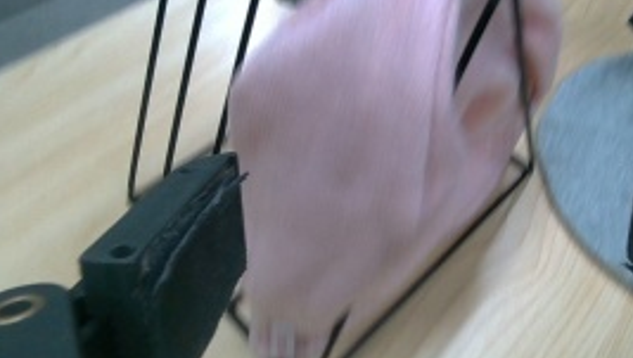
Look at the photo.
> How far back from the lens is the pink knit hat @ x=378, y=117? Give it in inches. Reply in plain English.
From the viewpoint of this photo, the pink knit hat @ x=378, y=117 is 5.4 in away.
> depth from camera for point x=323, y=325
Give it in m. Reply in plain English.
The depth of point x=323, y=325 is 0.215 m.
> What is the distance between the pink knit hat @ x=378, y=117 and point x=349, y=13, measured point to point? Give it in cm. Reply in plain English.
From the pink knit hat @ x=378, y=117 to point x=349, y=13 it is 2.9 cm.
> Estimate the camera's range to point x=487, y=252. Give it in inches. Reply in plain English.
From the lens, point x=487, y=252 is about 11.2 in away.
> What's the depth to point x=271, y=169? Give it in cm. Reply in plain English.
The depth of point x=271, y=169 is 17.1 cm.
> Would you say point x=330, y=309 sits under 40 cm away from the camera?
Yes
